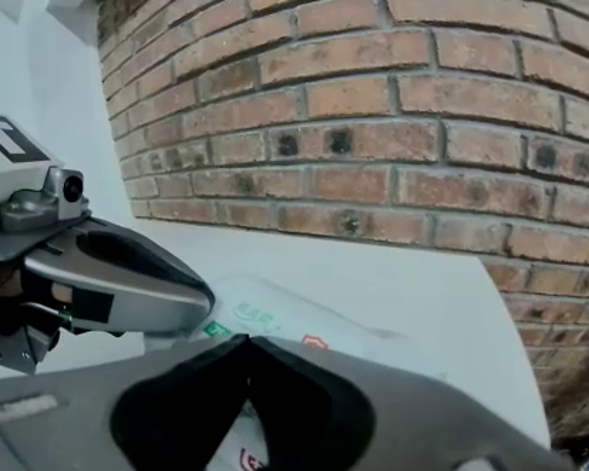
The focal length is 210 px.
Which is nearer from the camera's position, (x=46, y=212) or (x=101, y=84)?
(x=46, y=212)

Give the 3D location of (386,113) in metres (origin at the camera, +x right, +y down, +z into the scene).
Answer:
(0.125, -0.156, 0.259)

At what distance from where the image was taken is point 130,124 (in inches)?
15.66

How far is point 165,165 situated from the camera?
1.353 feet

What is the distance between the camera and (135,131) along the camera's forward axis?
40.0 cm

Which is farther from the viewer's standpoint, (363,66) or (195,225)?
(195,225)

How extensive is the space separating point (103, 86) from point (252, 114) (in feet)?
1.677

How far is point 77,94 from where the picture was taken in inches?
12.66

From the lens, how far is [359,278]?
0.274 metres

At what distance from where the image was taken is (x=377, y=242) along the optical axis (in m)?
0.335

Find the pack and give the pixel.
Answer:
(332, 332)

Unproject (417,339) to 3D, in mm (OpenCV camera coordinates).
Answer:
(118, 95, 186)

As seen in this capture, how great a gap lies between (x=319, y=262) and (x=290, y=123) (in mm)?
208

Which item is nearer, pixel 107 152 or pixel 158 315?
pixel 158 315

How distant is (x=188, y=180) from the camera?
407 millimetres

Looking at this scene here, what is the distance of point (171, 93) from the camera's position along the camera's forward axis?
0.332m

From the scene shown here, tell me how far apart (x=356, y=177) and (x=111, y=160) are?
631 mm

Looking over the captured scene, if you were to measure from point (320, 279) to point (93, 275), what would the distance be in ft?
0.793
